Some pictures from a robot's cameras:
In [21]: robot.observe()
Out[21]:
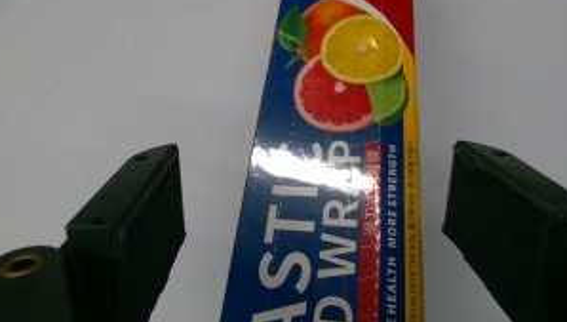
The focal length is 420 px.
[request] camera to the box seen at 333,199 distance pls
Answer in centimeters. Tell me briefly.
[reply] I'd say 12.1cm.
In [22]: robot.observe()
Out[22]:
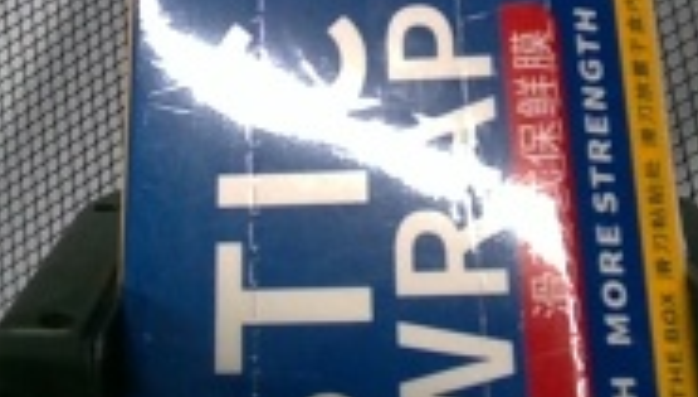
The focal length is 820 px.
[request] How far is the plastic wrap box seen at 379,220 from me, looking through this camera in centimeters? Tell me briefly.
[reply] About 7.5cm from the camera.
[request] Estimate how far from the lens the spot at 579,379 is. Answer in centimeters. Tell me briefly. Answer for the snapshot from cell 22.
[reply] The spot at 579,379 sits about 7.2cm away.
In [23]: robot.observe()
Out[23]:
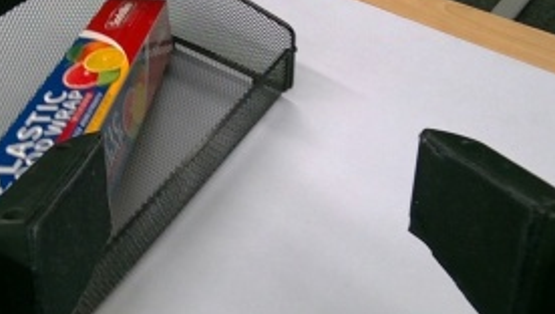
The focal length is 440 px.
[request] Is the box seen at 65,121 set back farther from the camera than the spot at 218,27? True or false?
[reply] false
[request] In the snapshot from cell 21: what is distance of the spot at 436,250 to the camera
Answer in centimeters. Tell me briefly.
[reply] Roughly 17.0cm from the viewpoint.
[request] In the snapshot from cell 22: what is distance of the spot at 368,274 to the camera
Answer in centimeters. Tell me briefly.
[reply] About 7.4cm.
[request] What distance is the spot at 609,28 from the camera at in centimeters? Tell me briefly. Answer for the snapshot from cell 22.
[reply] Maybe 7.8cm.
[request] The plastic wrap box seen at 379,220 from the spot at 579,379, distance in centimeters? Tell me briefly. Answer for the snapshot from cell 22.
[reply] My estimate is 2.2cm.
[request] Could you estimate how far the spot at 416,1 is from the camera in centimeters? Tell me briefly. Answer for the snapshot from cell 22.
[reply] Around 7.9cm.
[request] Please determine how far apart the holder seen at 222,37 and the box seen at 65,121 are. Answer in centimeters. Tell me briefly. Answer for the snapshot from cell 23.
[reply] Somewhere around 16.9cm.
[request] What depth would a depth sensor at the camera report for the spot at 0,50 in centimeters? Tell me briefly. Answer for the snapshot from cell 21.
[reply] It's roughly 24.1cm from the lens.
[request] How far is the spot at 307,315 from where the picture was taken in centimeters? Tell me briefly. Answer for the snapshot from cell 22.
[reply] 7.3cm or so.
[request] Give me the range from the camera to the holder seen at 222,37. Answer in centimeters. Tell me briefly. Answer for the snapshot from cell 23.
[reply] 36.5cm, roughly.
